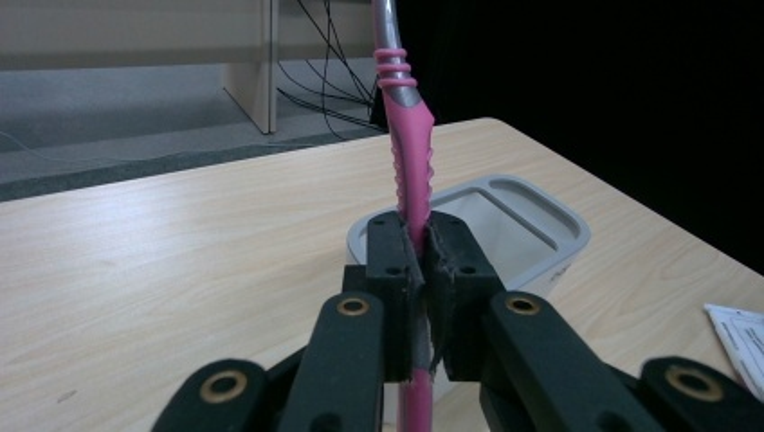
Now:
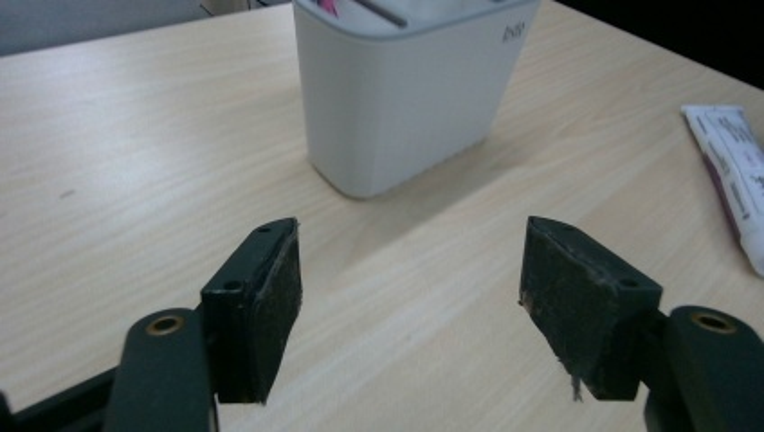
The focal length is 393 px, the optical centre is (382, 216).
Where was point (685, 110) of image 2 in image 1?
[708, 309]
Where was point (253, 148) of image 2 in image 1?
[274, 339]
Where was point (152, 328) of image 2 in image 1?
on the gripper
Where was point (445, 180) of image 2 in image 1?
[474, 397]
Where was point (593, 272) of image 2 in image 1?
on the gripper
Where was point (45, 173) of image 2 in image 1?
[47, 363]
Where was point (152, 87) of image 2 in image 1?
[177, 245]
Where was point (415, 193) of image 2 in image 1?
[443, 415]
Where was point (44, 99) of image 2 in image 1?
[64, 256]
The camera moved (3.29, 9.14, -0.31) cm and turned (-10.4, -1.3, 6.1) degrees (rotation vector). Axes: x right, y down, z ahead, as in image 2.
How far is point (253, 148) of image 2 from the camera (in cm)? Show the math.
In image 1: (274, 339)
Lens distortion: small
Corrected for the turn = (274, 339) rotated by (10.4, 1.3, -6.1) degrees = (297, 273)
Disparity in y = 273 - 148 = 125 px
Pixels from centre = 273 - 216 = 57 px
Depth = (focal length * move down - pixels from centre * move ahead) / disparity = (393 * 9.14 - 57 * (-0.31)) / 125 = (3592.02 - (-17.67)) / 125 = 3609.69 / 125 = 28.9 cm
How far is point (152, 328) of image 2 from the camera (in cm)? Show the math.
In image 1: it moves with the camera, so can't triangulate
Estimated depth: about 6.6 cm
